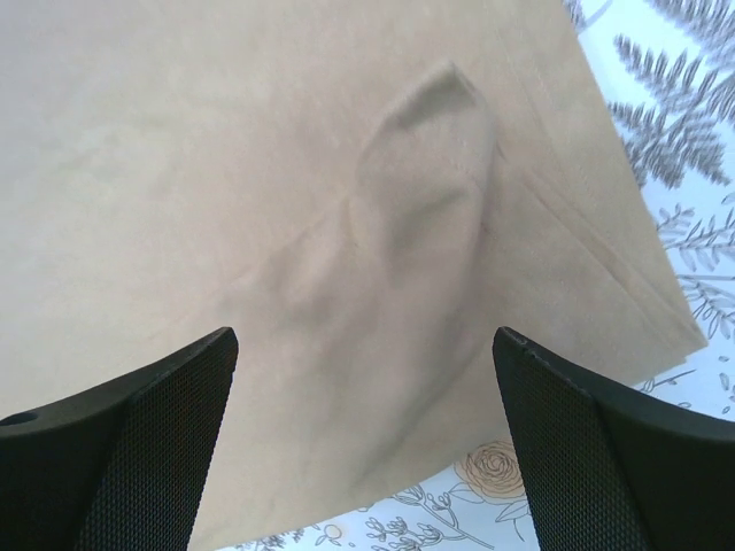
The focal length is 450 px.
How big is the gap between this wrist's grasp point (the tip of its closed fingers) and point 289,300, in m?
0.066

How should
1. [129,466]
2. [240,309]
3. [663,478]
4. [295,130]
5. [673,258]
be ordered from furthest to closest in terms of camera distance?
1. [240,309]
2. [295,130]
3. [673,258]
4. [129,466]
5. [663,478]

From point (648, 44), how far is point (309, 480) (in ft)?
0.763

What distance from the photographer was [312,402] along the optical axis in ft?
0.709

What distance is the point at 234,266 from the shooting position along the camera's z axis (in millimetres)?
209

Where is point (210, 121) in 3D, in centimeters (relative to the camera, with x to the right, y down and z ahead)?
(-6.8, -6.9, 19.4)

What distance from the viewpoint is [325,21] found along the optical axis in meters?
0.173

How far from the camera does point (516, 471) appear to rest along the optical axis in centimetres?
19.9

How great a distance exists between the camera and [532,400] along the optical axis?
0.373ft

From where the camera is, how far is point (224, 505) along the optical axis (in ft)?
0.810

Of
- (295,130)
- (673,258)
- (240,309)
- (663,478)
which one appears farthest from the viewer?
(240,309)

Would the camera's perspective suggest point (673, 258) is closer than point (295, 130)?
Yes

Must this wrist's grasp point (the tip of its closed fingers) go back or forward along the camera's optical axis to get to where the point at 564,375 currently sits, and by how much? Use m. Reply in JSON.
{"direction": "back", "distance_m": 0.050}

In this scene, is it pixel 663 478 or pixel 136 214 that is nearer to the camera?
pixel 663 478

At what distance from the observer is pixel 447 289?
18.5 cm

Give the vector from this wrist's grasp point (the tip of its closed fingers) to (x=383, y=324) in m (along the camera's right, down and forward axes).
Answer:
(0.008, 0.000, 0.048)

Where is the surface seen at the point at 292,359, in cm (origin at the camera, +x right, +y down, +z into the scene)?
(-3.6, 3.7, 21.3)

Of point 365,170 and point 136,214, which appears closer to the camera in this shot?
point 365,170

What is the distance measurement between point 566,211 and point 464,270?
4.4cm

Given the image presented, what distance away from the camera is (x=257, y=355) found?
21.7cm

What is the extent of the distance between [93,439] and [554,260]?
6.16 inches

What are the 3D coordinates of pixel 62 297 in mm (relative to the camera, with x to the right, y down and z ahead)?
(-164, 9, 240)

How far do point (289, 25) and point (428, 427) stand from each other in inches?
7.04

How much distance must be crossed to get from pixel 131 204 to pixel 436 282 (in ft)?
0.490

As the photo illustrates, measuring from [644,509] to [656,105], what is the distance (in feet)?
0.456

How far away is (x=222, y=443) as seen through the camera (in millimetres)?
237

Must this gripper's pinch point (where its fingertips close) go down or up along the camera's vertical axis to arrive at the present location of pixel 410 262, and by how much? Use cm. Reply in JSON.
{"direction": "up", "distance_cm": 2.7}
